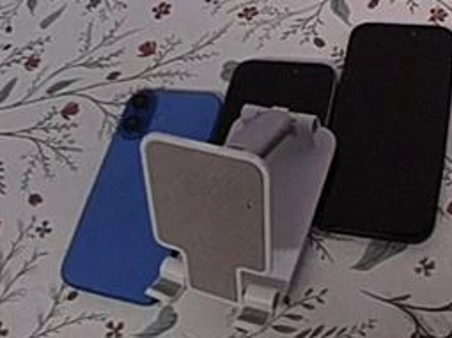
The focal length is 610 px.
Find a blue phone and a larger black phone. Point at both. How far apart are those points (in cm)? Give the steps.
Blue phone: at (112, 259), depth ≈ 35.6 cm
Larger black phone: at (389, 122), depth ≈ 34.3 cm
Offset in the image plane ≈ 18.3 cm
Depth offset = 35.6 − 34.3 = 1.3 cm
Total distance = √(offset in the image plane² + depth offset²) = √(18.3² + 1.3²) = 18.3 cm
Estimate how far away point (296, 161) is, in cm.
33.5
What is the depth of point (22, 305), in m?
0.364
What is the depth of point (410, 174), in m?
0.320
